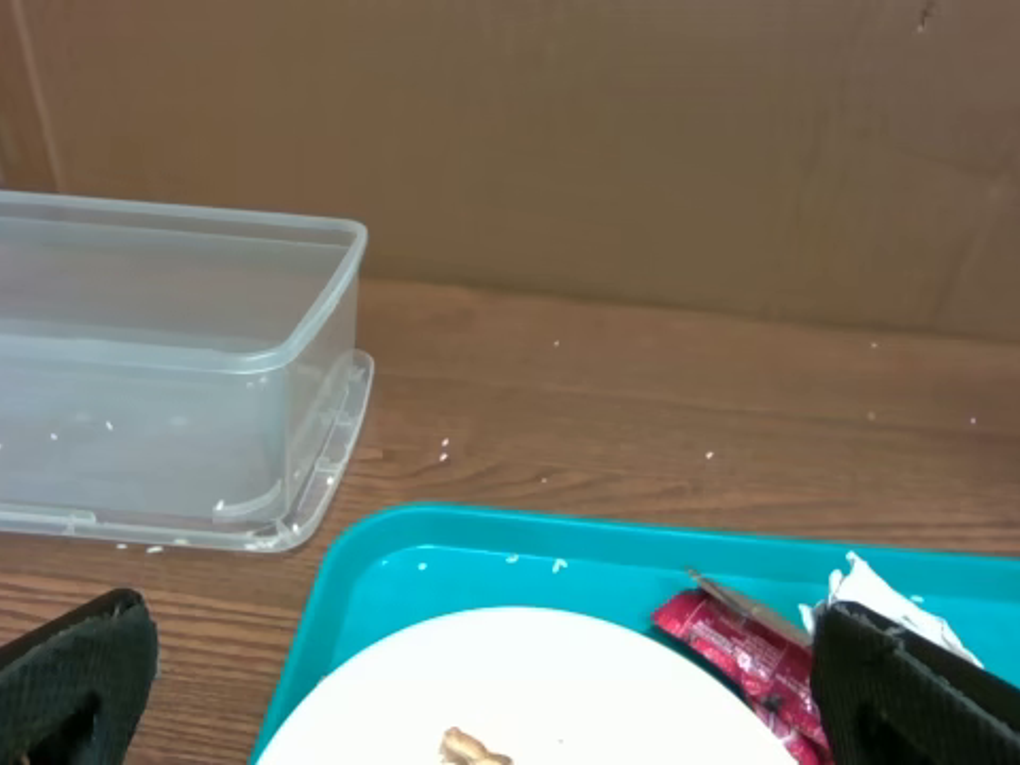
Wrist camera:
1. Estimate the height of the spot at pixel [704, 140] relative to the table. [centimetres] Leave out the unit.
14.3
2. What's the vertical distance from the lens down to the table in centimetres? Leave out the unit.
24.6
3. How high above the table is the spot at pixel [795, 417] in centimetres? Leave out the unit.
0.0
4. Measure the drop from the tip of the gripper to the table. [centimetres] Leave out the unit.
16.8
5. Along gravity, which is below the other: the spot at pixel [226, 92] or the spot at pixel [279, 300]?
spot at pixel [279, 300]
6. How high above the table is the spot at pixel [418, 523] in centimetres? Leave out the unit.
1.6
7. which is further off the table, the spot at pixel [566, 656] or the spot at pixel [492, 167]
spot at pixel [492, 167]
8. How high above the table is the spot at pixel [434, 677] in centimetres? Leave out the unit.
2.2
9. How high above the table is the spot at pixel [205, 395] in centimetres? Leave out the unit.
8.3
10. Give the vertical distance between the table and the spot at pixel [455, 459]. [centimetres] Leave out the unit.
0.0
